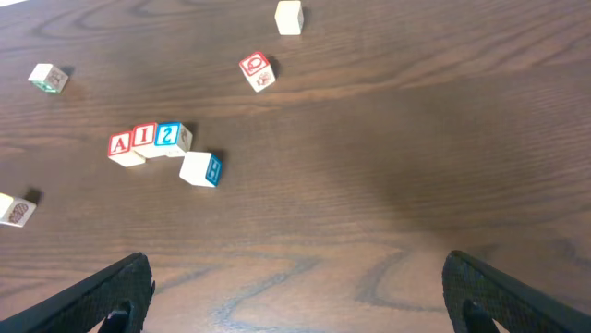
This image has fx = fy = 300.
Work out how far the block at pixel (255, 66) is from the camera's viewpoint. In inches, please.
The camera is 14.1 inches from the block at pixel (255, 66).
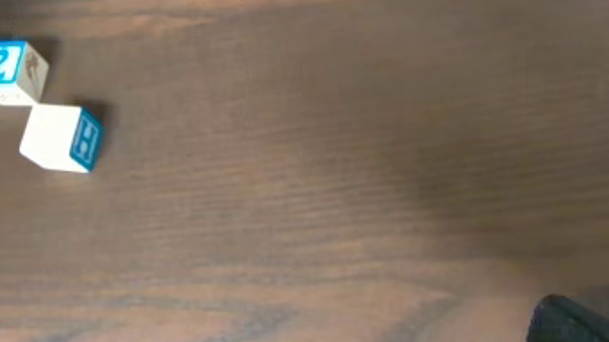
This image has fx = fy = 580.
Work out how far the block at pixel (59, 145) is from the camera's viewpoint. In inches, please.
The camera is 12.5 inches from the block at pixel (59, 145).
